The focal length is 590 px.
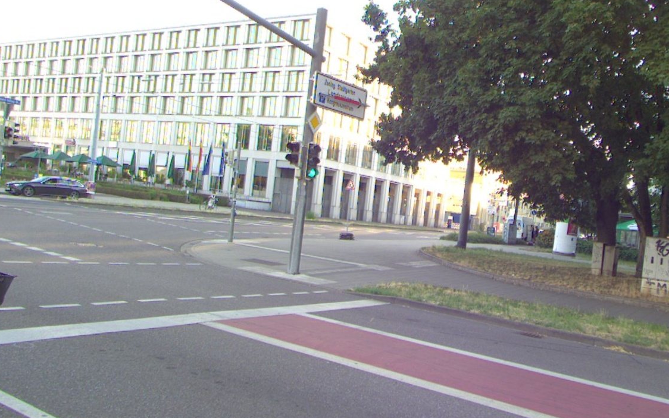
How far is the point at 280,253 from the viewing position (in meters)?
19.2

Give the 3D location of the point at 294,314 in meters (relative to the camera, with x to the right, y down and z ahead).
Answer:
(-0.61, 1.59, 9.23)

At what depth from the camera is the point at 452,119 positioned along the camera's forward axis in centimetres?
1605

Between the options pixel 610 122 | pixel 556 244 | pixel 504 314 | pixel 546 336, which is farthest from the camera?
pixel 556 244

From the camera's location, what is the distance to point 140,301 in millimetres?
8802

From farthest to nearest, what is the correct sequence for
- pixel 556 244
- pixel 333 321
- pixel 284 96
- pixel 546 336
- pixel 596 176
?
pixel 284 96 > pixel 556 244 > pixel 596 176 > pixel 546 336 > pixel 333 321

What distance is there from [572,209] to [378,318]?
1415 centimetres

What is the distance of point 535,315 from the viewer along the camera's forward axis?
10985mm

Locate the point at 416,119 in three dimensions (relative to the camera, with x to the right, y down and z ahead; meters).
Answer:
(2.60, -2.70, 18.37)

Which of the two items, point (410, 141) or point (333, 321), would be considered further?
point (410, 141)

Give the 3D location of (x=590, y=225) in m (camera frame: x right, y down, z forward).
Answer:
(9.57, 0.60, 21.06)

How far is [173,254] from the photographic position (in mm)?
16877

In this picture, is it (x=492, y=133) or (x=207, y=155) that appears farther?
(x=207, y=155)

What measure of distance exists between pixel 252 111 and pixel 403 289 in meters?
63.9

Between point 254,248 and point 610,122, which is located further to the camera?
point 254,248

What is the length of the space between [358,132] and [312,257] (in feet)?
198

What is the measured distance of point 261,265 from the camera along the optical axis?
53.0 ft

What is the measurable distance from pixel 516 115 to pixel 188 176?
7175 centimetres

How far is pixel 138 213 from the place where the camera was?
100 feet

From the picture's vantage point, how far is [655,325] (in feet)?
35.3

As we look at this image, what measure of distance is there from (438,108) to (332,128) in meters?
57.5

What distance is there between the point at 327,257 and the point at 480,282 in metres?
5.21

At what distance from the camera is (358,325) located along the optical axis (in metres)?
8.87
